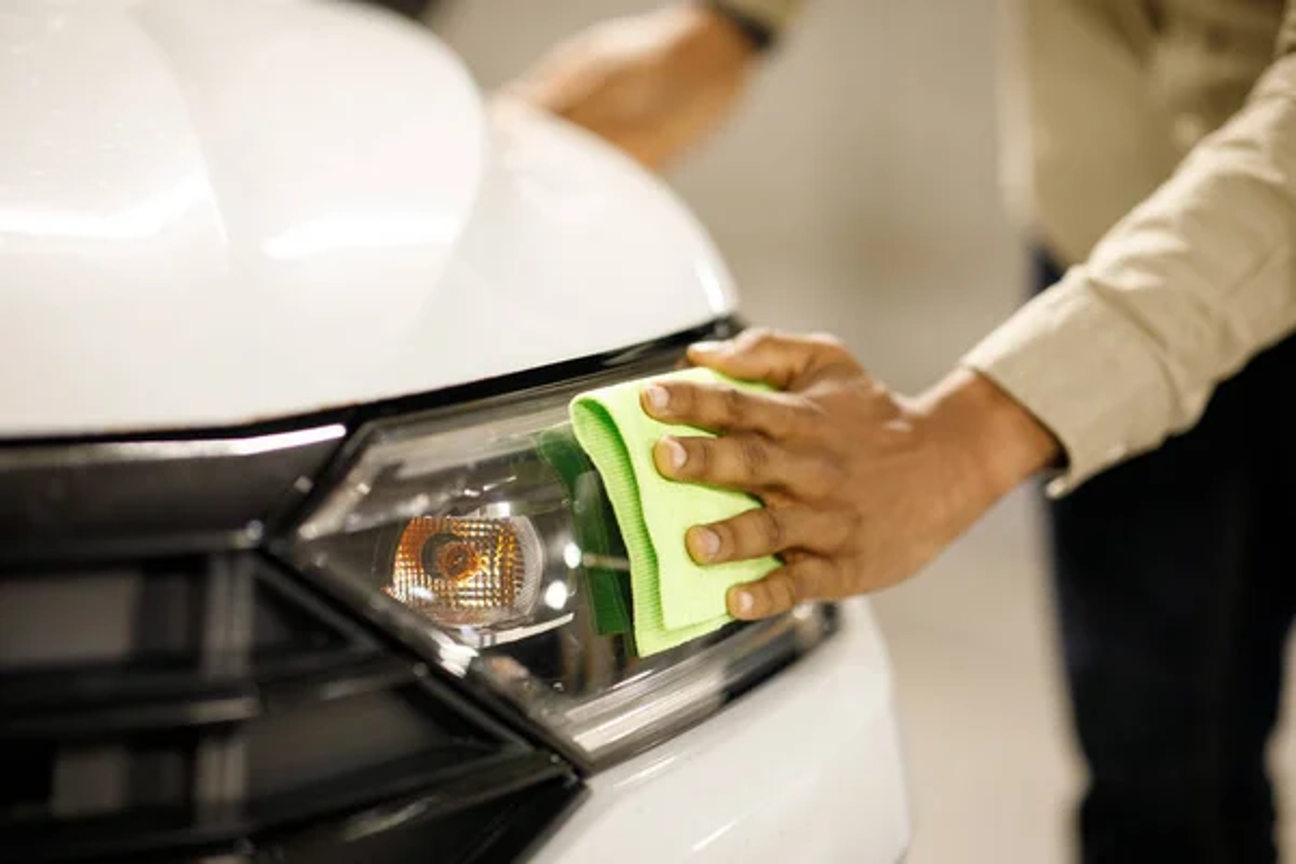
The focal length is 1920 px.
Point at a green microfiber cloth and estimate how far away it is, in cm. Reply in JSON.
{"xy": [662, 517], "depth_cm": 95.2}
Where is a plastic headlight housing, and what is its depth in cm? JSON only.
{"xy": [525, 577], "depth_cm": 93.1}
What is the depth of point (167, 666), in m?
0.831
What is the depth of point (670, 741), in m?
0.976
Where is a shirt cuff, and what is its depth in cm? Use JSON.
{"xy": [1081, 376], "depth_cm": 110.5}
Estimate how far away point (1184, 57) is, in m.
1.334
